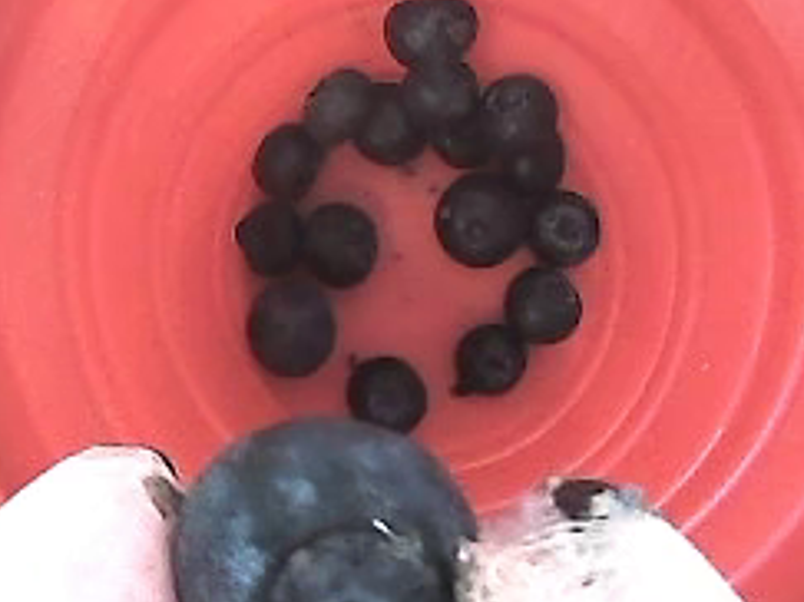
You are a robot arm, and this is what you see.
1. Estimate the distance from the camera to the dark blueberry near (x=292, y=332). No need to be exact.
0.20m
